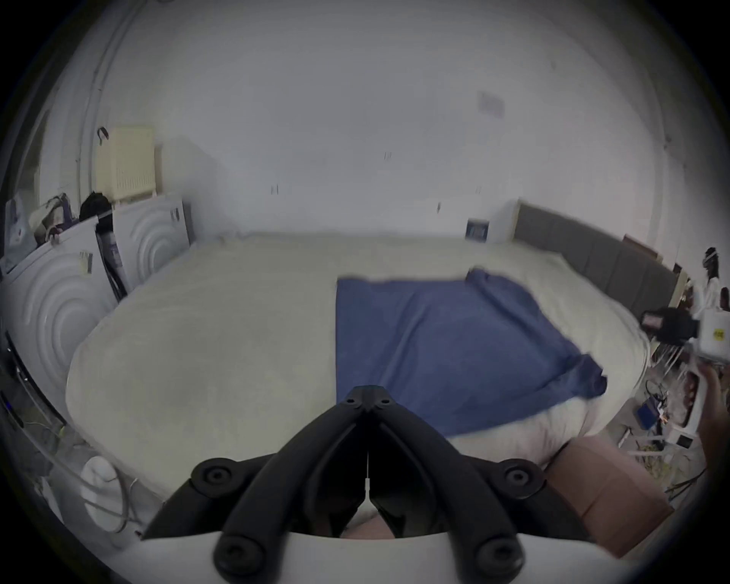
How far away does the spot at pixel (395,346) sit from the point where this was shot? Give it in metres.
It's 0.404 metres away.
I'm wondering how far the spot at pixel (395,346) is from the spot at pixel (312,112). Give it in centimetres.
They're about 124.1 centimetres apart.
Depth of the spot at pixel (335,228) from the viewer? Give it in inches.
Close to 48.4 inches.
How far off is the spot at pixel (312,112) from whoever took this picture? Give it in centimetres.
89.1 centimetres, roughly.
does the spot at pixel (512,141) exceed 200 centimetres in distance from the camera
no
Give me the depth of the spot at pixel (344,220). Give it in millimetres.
Depth: 1212 millimetres.
